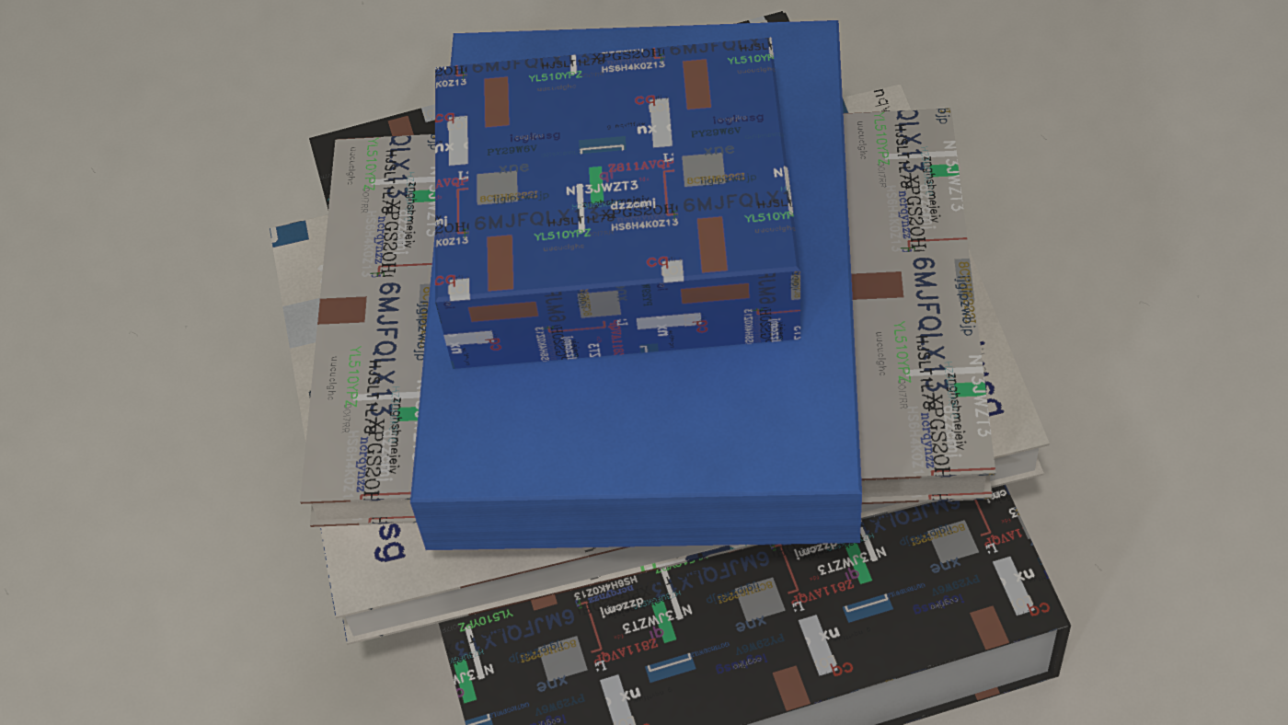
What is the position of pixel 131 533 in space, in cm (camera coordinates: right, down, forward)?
(-14.9, 4.9, 58.8)

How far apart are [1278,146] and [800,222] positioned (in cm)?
19.8

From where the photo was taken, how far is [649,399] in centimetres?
49.8

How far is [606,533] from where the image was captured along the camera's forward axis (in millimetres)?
498

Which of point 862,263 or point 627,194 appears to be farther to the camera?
point 862,263

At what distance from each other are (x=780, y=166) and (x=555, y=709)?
0.485ft

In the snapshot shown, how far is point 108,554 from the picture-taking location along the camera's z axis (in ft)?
1.918

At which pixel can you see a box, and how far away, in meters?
[613,204], 0.494 meters

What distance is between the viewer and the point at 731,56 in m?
0.518

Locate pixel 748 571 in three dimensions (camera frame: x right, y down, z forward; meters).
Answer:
(0.027, 0.055, 0.532)

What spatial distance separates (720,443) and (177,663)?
0.178 m

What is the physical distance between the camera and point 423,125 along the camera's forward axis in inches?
24.59

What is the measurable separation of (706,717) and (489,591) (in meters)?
0.065

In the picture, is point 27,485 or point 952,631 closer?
point 952,631

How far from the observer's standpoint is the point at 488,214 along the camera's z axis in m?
0.495

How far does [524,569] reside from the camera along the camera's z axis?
518mm

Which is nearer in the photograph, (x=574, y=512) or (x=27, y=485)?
(x=574, y=512)

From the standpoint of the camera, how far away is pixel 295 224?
1.921 feet
